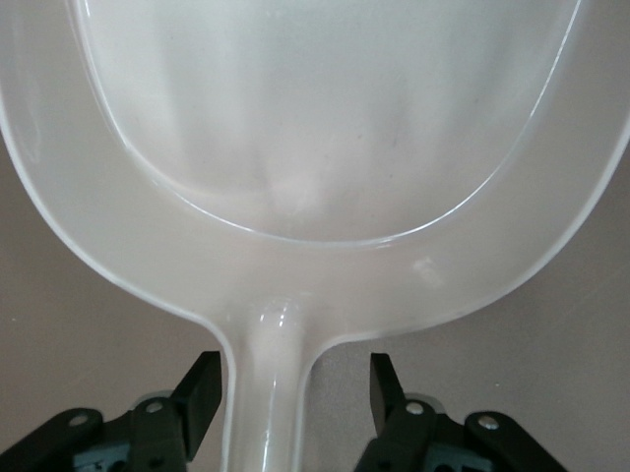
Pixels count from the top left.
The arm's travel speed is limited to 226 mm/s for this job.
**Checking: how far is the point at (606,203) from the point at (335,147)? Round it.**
5 inches

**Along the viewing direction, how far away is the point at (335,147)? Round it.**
7 inches

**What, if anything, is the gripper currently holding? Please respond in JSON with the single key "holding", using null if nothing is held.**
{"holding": null}

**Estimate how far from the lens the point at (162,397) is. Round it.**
5 inches

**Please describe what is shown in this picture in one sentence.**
A glossy, whitish object with a rounded, rimmed body and a handle lies on a plain greyish-brown surface, with two black gripper fingers visible at the bottom edge.

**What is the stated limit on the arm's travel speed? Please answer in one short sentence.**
The arm's travel speed is limited to 226 mm/s.

